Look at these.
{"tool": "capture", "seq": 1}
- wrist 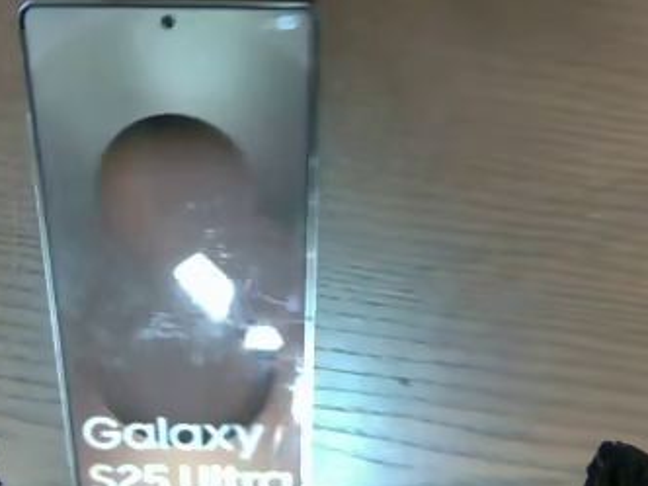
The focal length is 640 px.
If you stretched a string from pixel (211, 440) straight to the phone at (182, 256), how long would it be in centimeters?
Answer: 6.3
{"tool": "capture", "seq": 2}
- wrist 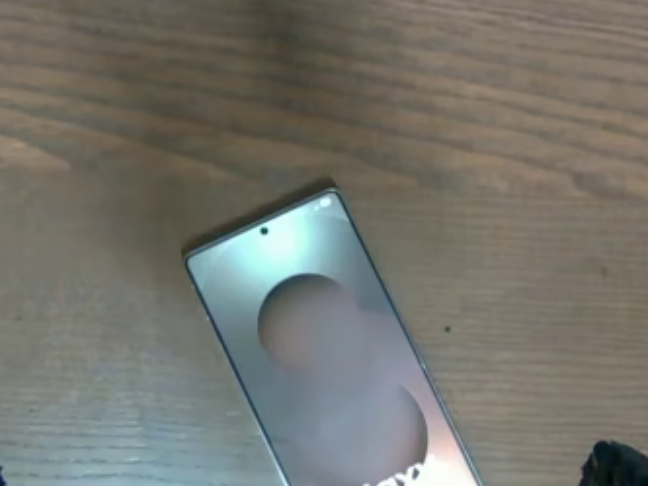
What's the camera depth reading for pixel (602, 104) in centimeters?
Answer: 32.8
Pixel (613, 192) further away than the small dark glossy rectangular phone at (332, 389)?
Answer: yes
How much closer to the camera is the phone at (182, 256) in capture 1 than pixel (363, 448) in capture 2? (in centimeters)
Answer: 9.0
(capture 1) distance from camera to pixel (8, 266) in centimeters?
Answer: 18.6
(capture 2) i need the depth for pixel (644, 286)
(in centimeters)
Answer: 31.7
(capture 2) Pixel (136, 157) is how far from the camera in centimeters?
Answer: 28.2
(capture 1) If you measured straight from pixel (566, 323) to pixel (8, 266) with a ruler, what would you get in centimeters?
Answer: 17.6
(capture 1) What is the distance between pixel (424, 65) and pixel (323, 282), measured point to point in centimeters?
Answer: 7.0
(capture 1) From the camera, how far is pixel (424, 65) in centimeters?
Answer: 17.9
